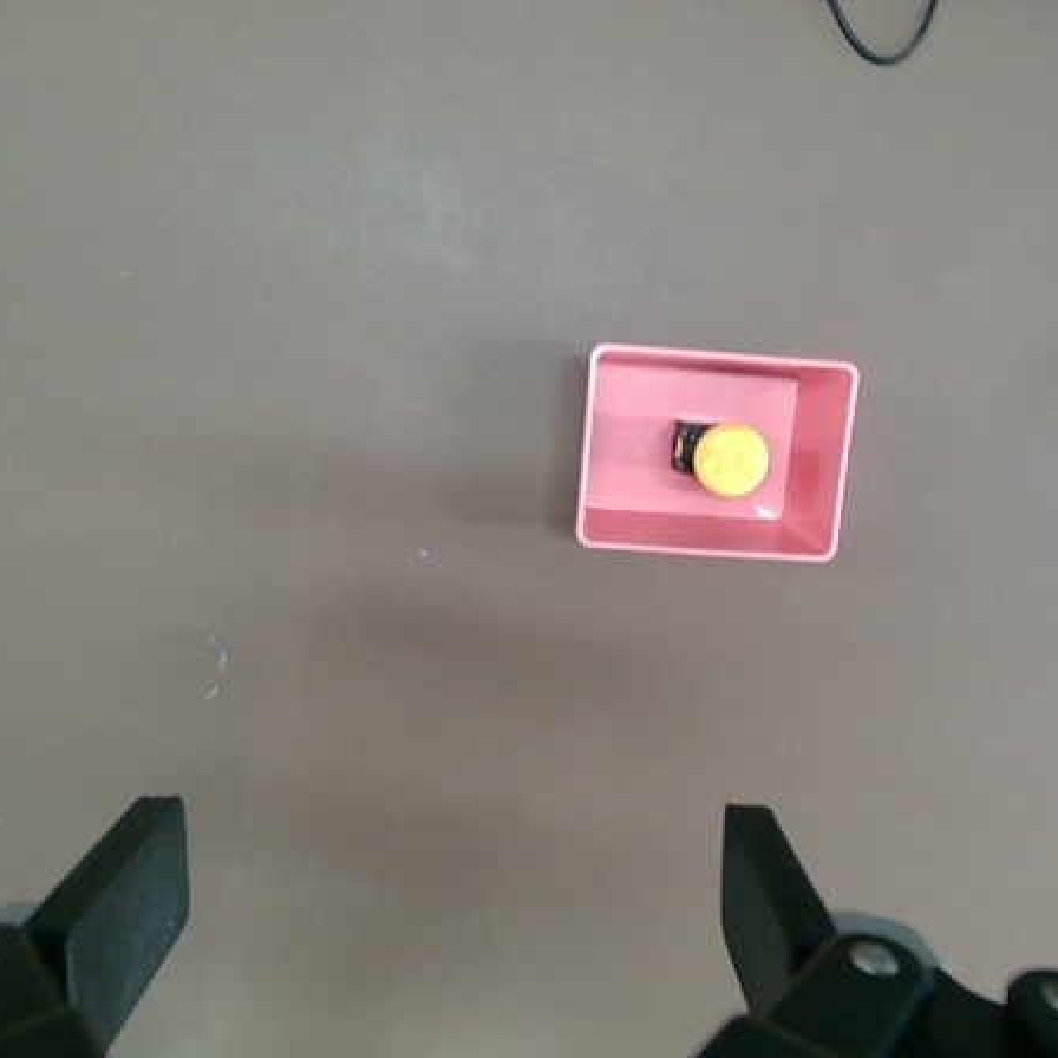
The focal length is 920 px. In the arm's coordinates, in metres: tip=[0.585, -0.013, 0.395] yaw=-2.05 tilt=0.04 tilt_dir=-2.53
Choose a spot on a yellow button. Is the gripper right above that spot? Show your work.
Yellow button: at (730, 449)
Where the gripper would land: (475, 505)
Offset right in the picture ~ 0.130 m
Offset up in the picture ~ 0.040 m
Picture right, in the arm's axes = (cos(yaw), sin(yaw)) = (cos(-2.05), sin(-2.05)) = (-0.461, -0.887)
Picture up, in the arm's axes = (-sin(yaw), cos(yaw)) = (0.887, -0.461)
Move = offset right * picture right + offset up * picture up = 0.130 * (-0.461, -0.887) + 0.040 * (0.887, -0.461) = (-0.024, -0.134) m
New position = tip + move = (0.585, -0.013) + (-0.024, -0.134) = (0.561, -0.147) m
Length of the move = sqrt((-0.024)**2 + (-0.134)**2) = 0.136 m
Lined up (within 0.02 m)? 0.136 >= 0.02, so no
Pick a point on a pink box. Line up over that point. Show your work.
Pink box: at (641, 504)
Where the gripper would land: (475, 505)
Offset right in the picture ~ 0.102 m
Offset up in the picture ~ -0.002 m
Picture right, in the arm's axes = (cos(yaw), sin(yaw)) = (cos(-2.05), sin(-2.05)) = (-0.461, -0.887)
Picture up, in the arm's axes = (-sin(yaw), cos(yaw)) = (0.887, -0.461)
Move = offset right * picture right + offset up * picture up = 0.102 * (-0.461, -0.887) + (-0.002) * (0.887, -0.461) = (-0.049, -0.090) m
New position = tip + move = (0.585, -0.013) + (-0.049, -0.090) = (0.536, -0.103) m
Length of the move = sqrt((-0.049)**2 + (-0.090)**2) = 0.102 m
Lined up before the move (within 0.02 m)? 0.102 >= 0.02, so no
